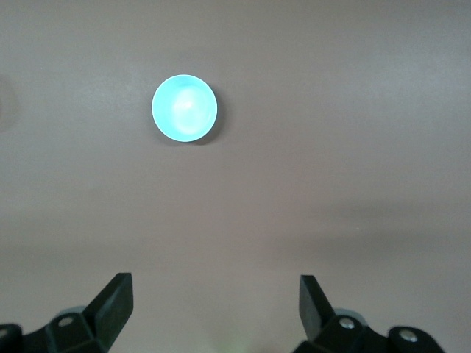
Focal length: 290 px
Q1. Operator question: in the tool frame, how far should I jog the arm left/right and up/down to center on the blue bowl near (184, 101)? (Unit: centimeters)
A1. 8.8cm left / 16.2cm up

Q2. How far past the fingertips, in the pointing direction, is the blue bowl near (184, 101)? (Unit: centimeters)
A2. About 40.7cm

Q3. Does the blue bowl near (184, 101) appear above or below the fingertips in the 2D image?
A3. Above

